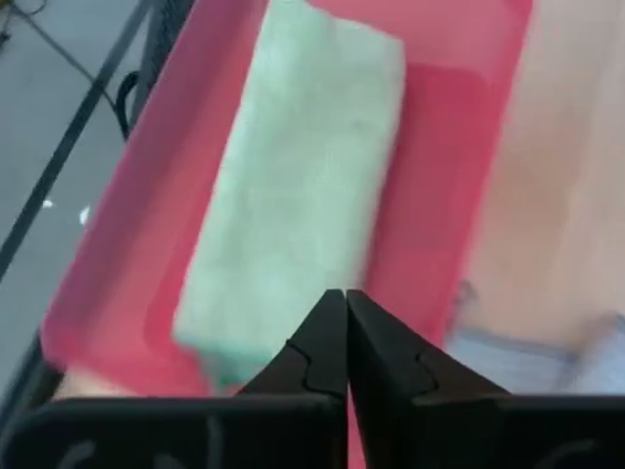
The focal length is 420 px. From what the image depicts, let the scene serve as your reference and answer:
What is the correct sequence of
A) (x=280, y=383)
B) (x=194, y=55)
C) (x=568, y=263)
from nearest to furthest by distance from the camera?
(x=280, y=383), (x=568, y=263), (x=194, y=55)

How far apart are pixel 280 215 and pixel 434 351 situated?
15.8 centimetres

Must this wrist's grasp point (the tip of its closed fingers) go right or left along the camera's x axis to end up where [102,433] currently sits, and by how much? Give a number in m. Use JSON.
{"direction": "left", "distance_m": 0.027}

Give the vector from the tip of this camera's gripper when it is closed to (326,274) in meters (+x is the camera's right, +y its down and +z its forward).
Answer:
(-0.002, 0.000, 0.102)

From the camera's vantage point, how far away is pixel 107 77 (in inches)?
61.16

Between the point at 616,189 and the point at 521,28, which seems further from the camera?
the point at 521,28

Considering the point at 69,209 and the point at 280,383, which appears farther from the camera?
the point at 69,209

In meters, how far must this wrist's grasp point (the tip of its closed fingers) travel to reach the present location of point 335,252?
0.106

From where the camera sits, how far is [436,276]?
0.233m

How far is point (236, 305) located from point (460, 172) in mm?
149

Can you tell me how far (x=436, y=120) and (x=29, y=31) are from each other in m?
2.094

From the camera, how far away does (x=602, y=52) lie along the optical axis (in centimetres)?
25.2

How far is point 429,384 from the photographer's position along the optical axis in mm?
60

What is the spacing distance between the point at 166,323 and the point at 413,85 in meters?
0.218

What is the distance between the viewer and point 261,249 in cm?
21.8

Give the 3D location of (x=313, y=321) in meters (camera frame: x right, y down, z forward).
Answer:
(0.000, 0.018, 0.085)

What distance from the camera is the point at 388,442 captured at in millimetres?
69

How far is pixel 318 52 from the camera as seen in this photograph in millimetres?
240

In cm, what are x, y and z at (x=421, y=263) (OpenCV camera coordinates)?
(6.1, 1.7, 23.8)

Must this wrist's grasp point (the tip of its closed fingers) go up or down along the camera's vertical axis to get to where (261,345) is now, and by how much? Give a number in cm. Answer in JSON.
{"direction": "down", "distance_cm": 3.4}

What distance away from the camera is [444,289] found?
0.756 ft

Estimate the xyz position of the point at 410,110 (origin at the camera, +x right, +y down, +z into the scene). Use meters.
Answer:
(0.063, -0.079, 0.269)

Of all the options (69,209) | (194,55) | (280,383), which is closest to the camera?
(280,383)

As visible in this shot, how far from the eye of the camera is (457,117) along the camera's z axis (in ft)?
0.853

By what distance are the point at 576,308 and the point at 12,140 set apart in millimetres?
1903

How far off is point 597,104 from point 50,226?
157.9 cm

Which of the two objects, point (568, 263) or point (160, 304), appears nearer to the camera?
point (568, 263)
